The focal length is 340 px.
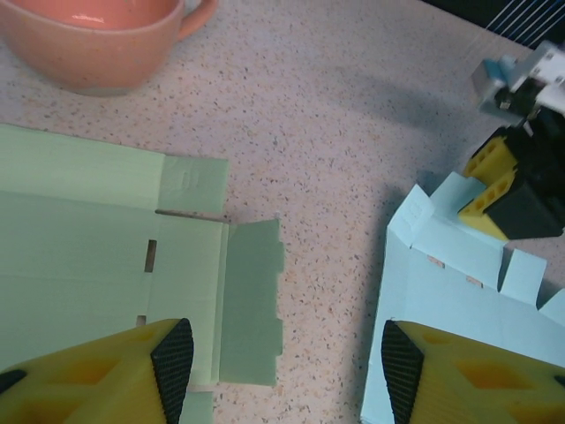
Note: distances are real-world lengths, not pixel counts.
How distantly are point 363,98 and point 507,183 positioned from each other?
0.174m

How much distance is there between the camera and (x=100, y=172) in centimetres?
21.1

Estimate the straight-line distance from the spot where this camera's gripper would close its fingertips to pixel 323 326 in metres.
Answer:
0.157

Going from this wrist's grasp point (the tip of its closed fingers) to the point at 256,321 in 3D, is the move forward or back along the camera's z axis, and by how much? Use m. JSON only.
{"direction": "forward", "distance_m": 0.110}

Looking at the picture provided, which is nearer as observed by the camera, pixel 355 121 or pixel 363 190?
pixel 363 190

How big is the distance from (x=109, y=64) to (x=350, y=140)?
21.6cm

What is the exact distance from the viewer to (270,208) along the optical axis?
26.8cm

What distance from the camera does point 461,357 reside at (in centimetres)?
6.9

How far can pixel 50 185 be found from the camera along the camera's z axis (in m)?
0.205

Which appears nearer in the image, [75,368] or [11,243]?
[75,368]

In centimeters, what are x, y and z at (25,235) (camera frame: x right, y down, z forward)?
(-14.6, 1.4, 19.3)

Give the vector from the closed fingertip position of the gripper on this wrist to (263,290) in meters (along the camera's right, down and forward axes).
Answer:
(-0.013, 0.013, 0.114)

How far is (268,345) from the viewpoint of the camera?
195 millimetres

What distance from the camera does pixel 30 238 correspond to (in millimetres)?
193

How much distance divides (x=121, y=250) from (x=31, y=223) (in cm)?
5.2

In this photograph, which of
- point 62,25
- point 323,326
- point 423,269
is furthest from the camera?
point 423,269

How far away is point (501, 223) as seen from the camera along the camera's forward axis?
26.9 centimetres

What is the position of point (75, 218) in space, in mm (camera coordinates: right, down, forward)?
(-125, 4, 206)

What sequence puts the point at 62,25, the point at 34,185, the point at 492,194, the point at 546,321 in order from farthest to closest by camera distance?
the point at 546,321
the point at 492,194
the point at 34,185
the point at 62,25

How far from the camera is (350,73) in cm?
38.4

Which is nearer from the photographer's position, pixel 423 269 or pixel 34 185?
pixel 34 185

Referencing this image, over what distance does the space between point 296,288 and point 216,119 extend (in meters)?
0.151

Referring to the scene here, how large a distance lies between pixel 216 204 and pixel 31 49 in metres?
0.134

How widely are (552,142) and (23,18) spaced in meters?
0.334

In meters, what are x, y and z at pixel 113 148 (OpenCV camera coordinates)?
(-0.104, -0.039, 0.211)

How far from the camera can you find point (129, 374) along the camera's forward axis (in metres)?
0.063

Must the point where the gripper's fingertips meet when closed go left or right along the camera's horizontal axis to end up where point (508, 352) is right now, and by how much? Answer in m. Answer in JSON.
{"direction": "right", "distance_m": 0.045}
